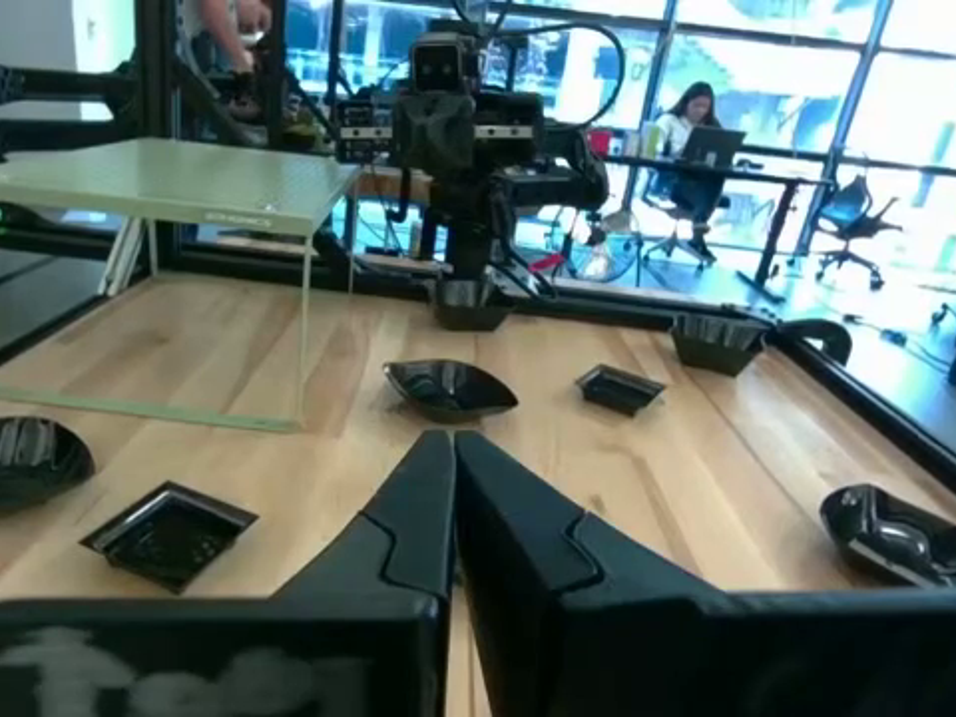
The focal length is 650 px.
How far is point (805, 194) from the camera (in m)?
4.20
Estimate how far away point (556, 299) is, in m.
0.75
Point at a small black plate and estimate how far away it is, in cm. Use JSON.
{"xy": [166, 536], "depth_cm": 32.5}
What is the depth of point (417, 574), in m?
0.06
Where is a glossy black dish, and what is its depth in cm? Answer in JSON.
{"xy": [451, 389], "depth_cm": 49.3}
